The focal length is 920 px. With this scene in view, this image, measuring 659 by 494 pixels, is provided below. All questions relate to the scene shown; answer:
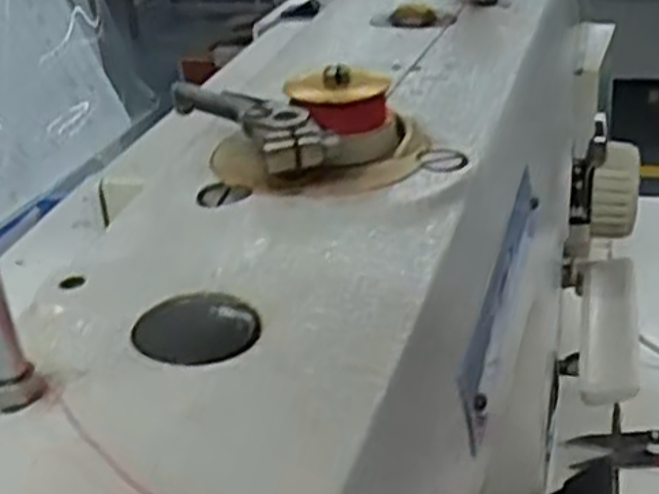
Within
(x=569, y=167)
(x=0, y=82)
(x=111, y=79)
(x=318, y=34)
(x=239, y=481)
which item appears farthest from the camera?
(x=111, y=79)

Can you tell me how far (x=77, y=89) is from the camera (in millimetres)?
628

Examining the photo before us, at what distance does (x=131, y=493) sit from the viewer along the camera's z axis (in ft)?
0.382

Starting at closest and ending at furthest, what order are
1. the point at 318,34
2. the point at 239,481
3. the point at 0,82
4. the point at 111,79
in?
the point at 239,481 < the point at 318,34 < the point at 0,82 < the point at 111,79

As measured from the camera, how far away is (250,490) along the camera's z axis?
4.90 inches

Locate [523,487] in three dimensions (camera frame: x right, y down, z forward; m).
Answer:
(0.100, 0.125, 0.479)

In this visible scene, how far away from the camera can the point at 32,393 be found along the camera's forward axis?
138mm

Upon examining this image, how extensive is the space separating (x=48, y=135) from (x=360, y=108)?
448mm

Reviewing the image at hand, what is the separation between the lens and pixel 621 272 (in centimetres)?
45.8

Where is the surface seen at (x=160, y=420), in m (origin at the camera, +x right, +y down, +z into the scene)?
(-0.024, 0.024, 0.129)

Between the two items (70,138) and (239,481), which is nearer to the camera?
(239,481)

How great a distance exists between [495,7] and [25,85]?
36.9 cm

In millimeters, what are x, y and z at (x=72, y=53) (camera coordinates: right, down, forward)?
(-176, -132, 627)

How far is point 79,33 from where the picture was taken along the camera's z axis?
0.628 metres

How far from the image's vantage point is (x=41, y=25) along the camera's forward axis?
608 mm

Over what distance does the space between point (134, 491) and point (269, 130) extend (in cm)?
9.5

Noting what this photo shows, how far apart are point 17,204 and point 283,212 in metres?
0.425

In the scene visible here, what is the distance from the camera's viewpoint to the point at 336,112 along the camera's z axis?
201mm

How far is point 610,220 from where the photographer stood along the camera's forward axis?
38.1 centimetres

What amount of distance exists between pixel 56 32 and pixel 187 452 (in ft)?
1.792

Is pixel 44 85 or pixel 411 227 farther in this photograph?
pixel 44 85

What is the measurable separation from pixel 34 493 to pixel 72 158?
0.524 meters

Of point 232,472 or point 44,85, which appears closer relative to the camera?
point 232,472
